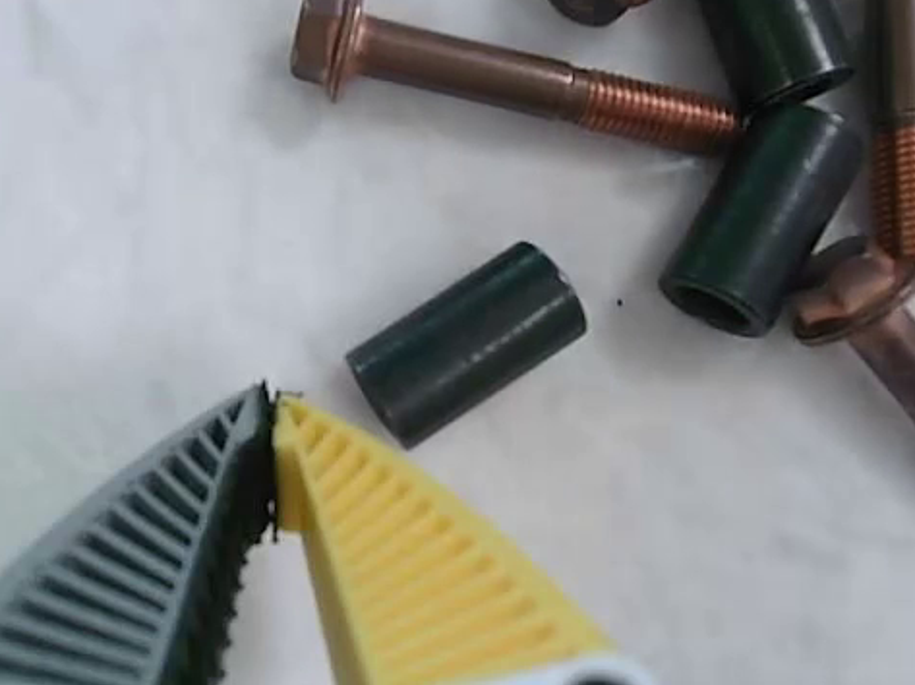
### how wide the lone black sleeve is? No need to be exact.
18 mm.

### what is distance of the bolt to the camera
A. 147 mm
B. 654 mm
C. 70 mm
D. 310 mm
A

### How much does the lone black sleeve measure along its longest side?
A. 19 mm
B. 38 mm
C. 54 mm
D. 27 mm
B

